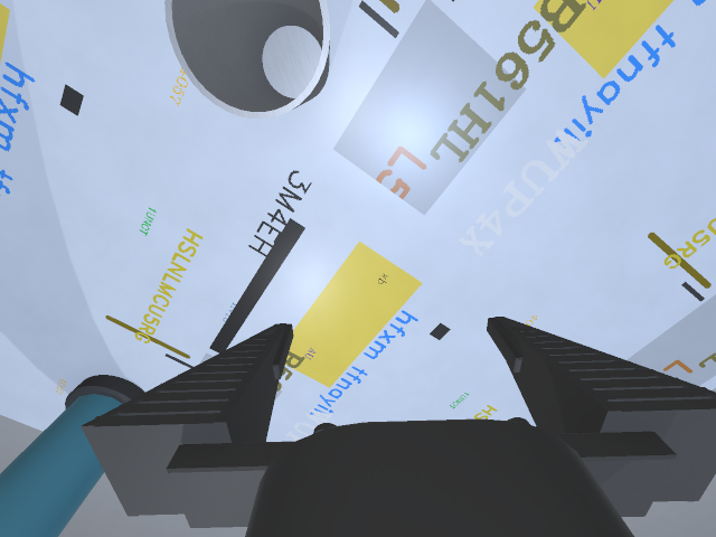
distance camera to the cup located at (252, 52): 21.7 cm.
distance camera to the spot at (220, 66): 17.9 cm.
distance camera to the spot at (633, 76): 23.6 cm.
distance camera to the spot at (714, 470): 7.0 cm.
distance camera to the spot at (293, 169): 26.9 cm.
